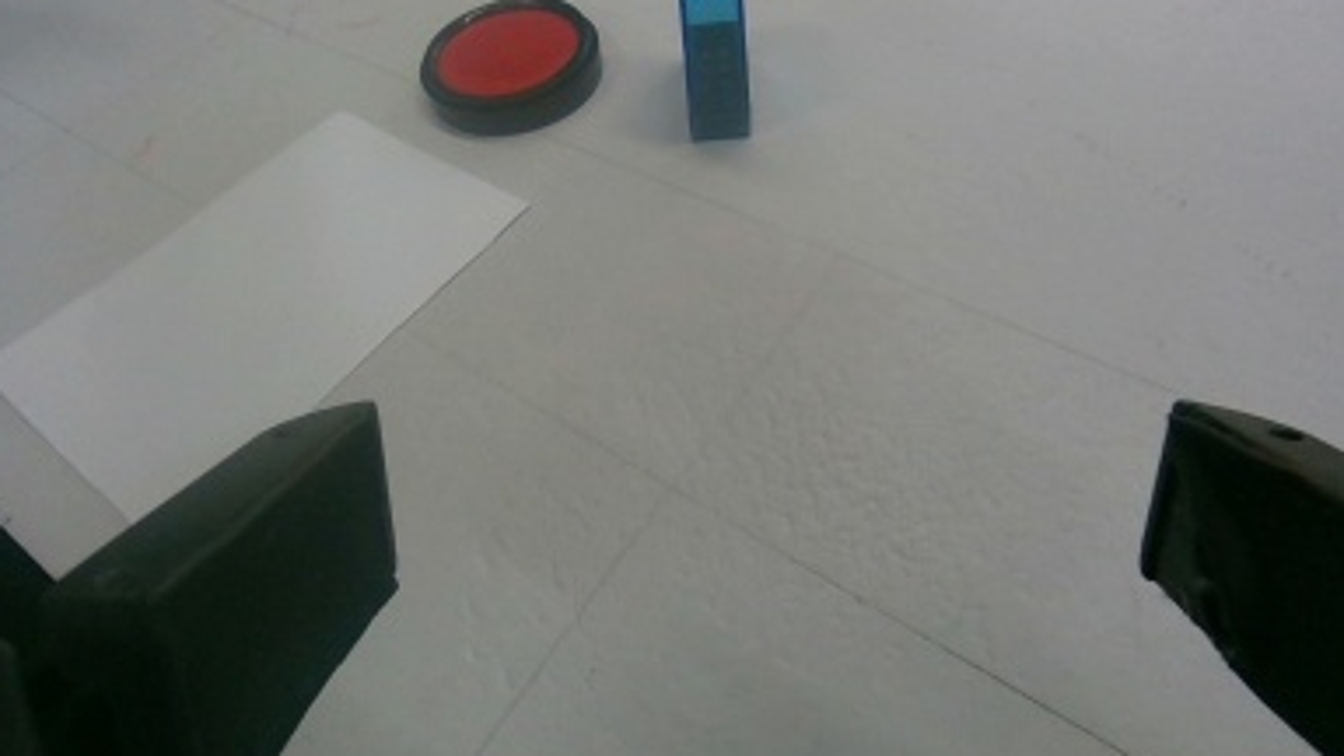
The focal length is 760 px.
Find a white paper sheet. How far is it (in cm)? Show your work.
Location: (208, 344)
Opposite edges: (60, 448), (453, 168)
Size in the image = √((453 - 60)² + (448 - 168)²) = 483 px
Real size ≈ 14.9 cm
Depth = focal length · real size / size in the image = 760 · 14.9 / 483 = 23.4 cm
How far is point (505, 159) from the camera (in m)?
0.275
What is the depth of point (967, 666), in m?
0.168
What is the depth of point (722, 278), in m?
0.235
